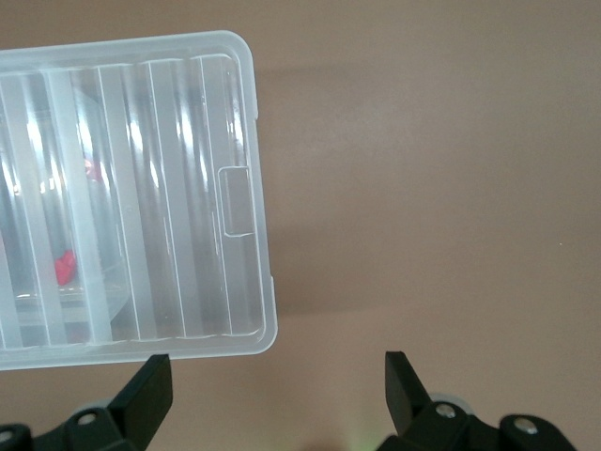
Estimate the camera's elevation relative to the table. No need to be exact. It's 623mm up.
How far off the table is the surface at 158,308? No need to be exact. It's 137mm up.
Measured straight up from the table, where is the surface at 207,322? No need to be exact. It's 141mm up.
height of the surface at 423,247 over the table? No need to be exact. It's 0mm up.
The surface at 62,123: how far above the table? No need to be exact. Its height is 127mm.
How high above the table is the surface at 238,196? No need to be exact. Its height is 140mm.
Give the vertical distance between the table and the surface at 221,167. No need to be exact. Its height is 133mm.
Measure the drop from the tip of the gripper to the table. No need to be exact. The drop is 470mm.
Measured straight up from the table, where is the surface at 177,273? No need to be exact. Its height is 133mm.
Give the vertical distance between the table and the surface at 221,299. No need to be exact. It's 140mm up.
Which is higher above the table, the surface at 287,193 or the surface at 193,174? The surface at 193,174 is higher.
